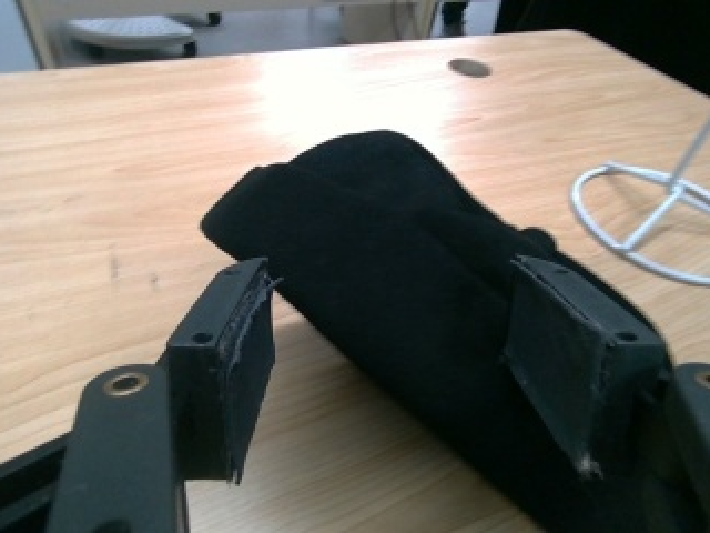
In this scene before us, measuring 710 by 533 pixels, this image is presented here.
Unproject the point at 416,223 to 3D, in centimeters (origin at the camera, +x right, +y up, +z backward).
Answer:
(2.1, 1.5, -16.8)

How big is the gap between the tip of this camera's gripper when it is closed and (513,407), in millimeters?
70

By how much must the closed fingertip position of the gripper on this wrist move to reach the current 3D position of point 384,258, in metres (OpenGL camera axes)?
(0.003, 0.009, -0.050)

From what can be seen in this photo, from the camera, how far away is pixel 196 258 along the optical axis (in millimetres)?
281

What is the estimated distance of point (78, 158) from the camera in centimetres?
33.6

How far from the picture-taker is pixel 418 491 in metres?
0.201

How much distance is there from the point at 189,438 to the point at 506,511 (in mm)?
170

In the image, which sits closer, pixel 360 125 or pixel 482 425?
pixel 482 425

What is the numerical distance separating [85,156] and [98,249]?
0.103 meters

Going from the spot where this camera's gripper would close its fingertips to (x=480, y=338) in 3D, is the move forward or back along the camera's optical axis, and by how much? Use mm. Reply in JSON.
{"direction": "forward", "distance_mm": 40}

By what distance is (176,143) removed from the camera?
0.364 m

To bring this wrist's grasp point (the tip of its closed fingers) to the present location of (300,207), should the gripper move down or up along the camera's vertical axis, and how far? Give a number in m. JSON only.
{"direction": "up", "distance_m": 0.027}

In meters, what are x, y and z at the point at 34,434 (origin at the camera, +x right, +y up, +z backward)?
(-0.136, -0.071, -0.197)

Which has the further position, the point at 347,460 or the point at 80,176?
the point at 80,176

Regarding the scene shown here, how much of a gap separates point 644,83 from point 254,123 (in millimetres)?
464

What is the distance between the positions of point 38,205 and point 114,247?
0.066 metres

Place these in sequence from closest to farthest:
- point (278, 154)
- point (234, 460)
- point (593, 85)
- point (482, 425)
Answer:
point (234, 460)
point (482, 425)
point (278, 154)
point (593, 85)

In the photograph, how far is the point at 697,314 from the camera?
30.1 centimetres

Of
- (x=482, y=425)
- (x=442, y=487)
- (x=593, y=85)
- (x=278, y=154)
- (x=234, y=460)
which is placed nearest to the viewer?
(x=234, y=460)

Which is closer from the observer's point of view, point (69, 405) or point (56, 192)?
point (69, 405)

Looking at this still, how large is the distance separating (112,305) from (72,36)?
171.0 cm

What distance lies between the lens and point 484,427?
0.161 meters

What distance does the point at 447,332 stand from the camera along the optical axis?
15.7 centimetres

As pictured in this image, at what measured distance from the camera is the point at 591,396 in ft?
0.250

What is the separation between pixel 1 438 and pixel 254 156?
0.790 feet

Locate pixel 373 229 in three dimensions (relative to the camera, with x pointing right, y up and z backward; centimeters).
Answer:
(0.6, 1.3, -16.5)

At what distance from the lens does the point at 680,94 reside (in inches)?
21.80
